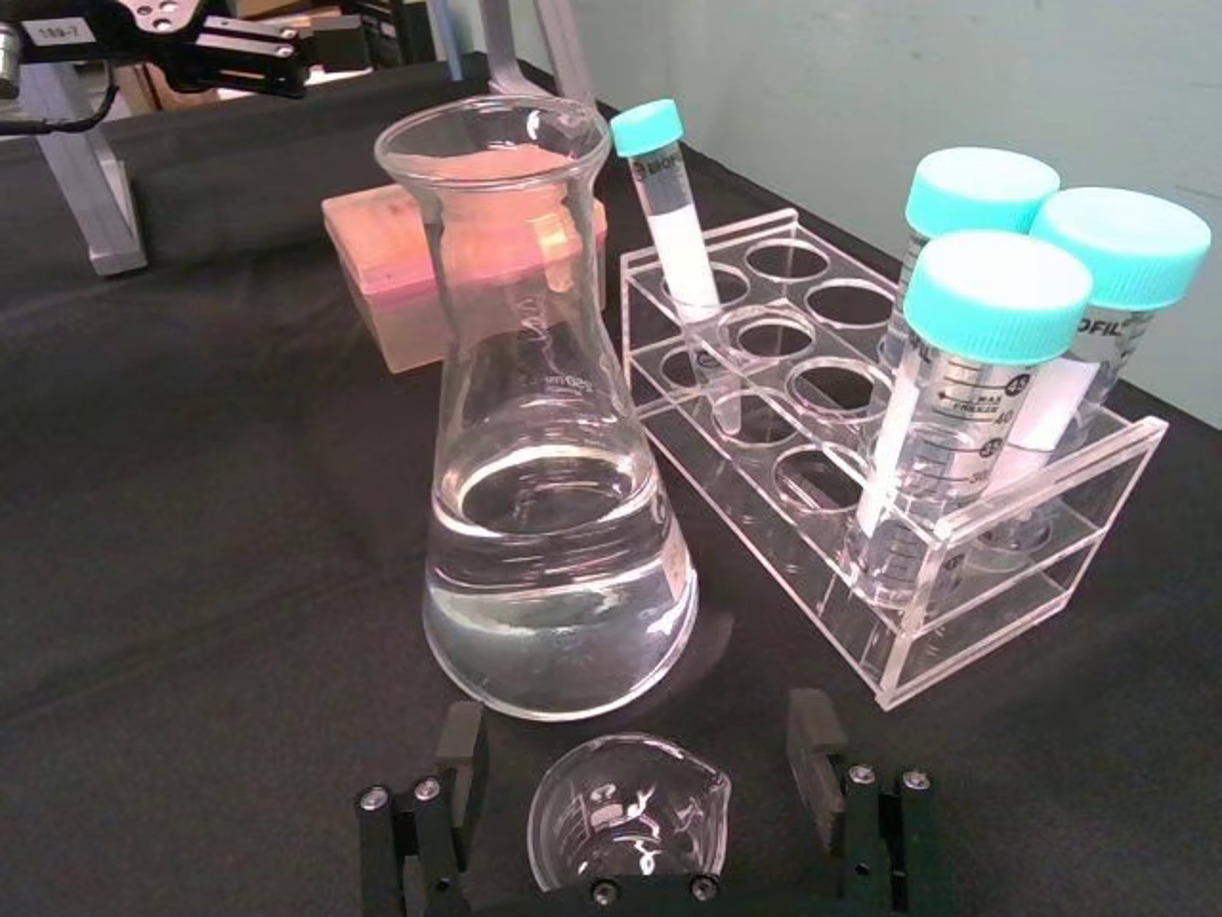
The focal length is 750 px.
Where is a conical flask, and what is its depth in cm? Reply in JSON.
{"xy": [558, 572], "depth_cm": 18.7}
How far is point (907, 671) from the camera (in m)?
0.216
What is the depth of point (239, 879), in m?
0.188
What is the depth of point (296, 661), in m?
0.234
